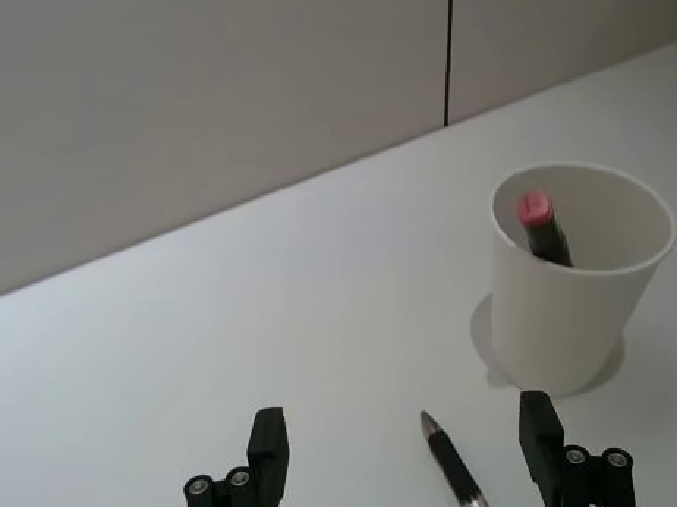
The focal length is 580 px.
The pen holder is approximately 71 mm in width.
Along its longest axis, the pen holder measures 121 mm.
